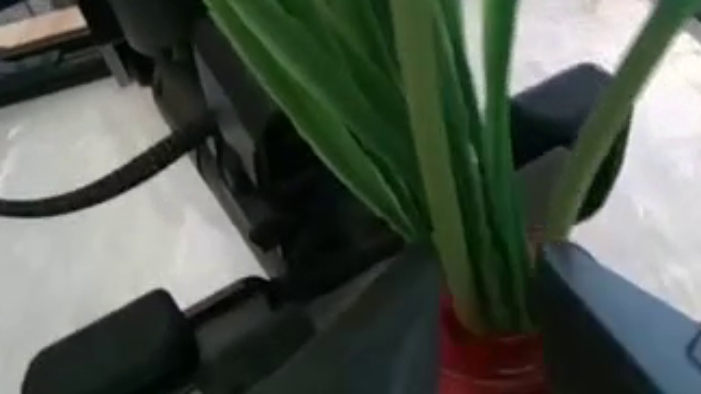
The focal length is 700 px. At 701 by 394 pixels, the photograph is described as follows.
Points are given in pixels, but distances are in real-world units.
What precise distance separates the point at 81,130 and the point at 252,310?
36.7cm

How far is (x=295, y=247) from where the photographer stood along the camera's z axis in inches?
7.64

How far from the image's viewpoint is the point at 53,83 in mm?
561

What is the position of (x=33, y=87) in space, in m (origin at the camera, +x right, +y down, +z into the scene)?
(-0.239, -0.084, 0.562)

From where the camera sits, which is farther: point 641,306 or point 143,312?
point 143,312

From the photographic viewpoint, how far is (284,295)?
0.627ft

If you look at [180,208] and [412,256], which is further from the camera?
[180,208]

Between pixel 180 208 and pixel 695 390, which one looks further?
pixel 180 208

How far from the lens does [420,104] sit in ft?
0.325

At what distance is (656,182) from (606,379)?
271mm

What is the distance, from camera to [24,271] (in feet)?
1.315

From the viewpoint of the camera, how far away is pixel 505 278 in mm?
113

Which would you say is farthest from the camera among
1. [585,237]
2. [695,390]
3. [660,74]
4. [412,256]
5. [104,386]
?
[660,74]

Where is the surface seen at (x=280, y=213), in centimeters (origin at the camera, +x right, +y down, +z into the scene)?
(-1.8, 0.4, 19.2)

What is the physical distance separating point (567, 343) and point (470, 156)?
3.1 cm

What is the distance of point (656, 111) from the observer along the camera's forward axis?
0.357 meters

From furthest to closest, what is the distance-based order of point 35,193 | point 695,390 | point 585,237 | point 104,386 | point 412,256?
1. point 35,193
2. point 585,237
3. point 104,386
4. point 412,256
5. point 695,390

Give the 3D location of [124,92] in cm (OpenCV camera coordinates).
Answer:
(-16.4, -7.8, 53.6)

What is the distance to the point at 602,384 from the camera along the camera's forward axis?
7.6 centimetres

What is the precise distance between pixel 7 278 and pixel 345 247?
27.2 cm

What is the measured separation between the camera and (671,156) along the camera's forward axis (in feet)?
1.078

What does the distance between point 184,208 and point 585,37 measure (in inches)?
10.38

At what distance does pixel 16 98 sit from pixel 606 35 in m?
0.438
